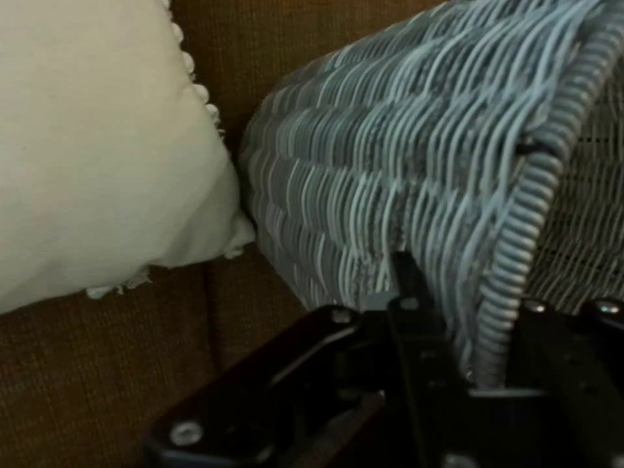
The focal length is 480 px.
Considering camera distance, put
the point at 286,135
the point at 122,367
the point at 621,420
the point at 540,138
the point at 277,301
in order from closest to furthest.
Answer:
1. the point at 621,420
2. the point at 540,138
3. the point at 286,135
4. the point at 122,367
5. the point at 277,301

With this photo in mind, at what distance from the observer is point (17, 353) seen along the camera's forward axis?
13.23 inches

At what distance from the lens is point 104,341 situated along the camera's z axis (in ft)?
1.184

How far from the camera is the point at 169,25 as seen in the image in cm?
27.3

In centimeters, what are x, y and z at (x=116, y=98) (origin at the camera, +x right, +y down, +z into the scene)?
(-9.1, -6.4, 22.9)

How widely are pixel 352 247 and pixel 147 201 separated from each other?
0.128 metres

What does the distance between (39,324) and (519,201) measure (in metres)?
0.336

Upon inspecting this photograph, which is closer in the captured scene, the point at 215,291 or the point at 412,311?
the point at 412,311

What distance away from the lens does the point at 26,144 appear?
0.205m

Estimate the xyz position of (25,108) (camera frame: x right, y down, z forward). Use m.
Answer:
(-0.117, -0.051, 0.202)

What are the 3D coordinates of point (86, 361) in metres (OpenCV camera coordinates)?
(-0.164, 0.093, 0.358)

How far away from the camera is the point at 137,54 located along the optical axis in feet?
0.779

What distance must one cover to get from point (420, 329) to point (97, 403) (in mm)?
335

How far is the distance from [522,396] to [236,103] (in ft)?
1.072

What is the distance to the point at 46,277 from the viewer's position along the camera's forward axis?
0.826 feet

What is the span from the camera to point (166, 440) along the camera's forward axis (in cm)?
8.1

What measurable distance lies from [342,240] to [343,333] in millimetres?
76

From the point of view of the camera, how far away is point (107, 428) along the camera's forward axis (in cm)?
37.6

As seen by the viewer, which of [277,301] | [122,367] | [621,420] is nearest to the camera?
[621,420]

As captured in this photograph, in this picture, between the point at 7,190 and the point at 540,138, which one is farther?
the point at 7,190

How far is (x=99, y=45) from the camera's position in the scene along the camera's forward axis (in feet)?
0.722

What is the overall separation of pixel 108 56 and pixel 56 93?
0.099 feet
